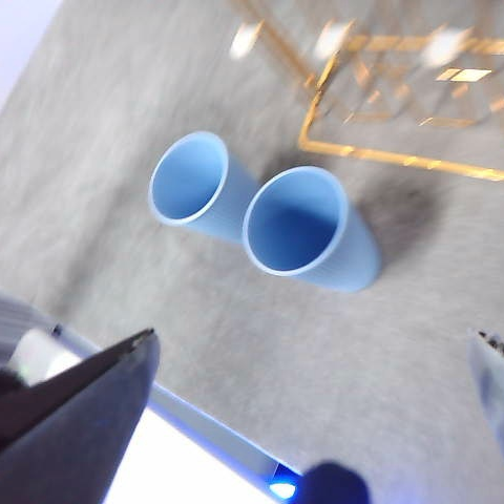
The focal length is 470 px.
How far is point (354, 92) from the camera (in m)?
0.48
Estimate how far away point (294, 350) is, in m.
0.42
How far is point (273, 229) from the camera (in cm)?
38.0
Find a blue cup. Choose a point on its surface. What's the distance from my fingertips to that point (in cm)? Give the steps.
Where the fingertips would meet: at (322, 341), depth ≈ 13.4 cm
Blue cup: at (305, 233), depth ≈ 41.3 cm
Forward = object depth − fingertip depth = 41.3 − 13.4 = 27.9 cm
Right of the fingertips ≈ -1.6 cm
Down from the fingertips ≈ -4.1 cm
Total distance = √(forward² + right² + down²) = √(27.9² + (-1.6)² + (-4.1)²) = 28.2 cm
